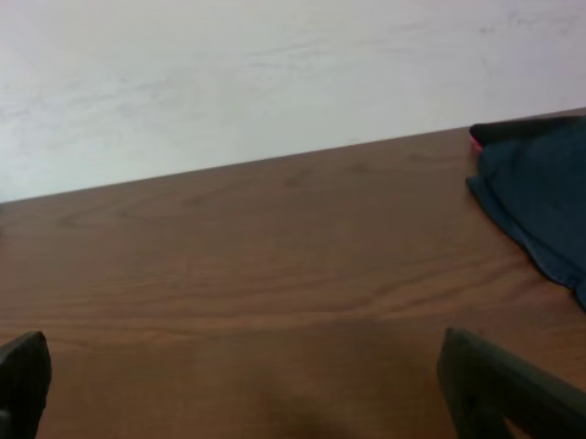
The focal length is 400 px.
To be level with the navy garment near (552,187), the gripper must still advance twenty-seven centimetres.
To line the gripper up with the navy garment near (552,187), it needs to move twenty-nine centimetres to the right.
